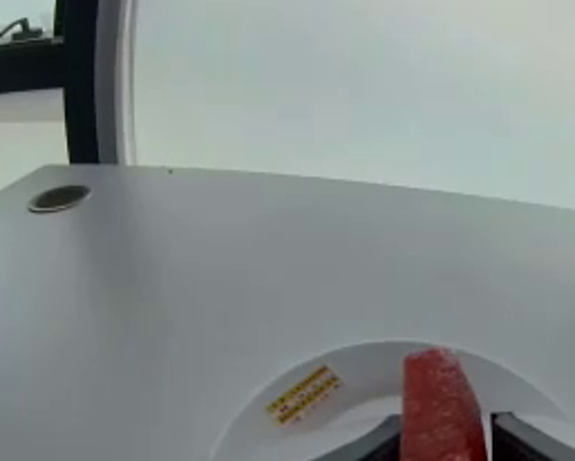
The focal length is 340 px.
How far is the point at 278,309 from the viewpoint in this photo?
21.9cm

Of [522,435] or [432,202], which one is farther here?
[432,202]

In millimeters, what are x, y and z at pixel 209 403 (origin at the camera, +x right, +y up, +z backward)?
(-41, -79, -161)

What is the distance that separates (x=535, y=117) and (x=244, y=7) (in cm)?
72.7

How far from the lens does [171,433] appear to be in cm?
14.9

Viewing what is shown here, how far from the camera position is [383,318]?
0.677ft

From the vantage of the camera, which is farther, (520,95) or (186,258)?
(520,95)

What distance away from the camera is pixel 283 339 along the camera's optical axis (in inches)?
7.75

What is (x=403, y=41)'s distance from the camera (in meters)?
0.660

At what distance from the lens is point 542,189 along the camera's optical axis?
2.507ft

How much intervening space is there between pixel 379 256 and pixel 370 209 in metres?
0.093

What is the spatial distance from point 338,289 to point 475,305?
3.90 inches

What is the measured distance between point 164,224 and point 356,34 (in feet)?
1.903

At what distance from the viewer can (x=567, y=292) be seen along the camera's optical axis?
21.4cm

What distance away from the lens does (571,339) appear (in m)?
0.167

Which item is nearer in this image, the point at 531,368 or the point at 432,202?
the point at 531,368

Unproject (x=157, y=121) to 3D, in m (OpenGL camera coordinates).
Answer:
(-0.289, 0.228, -0.782)
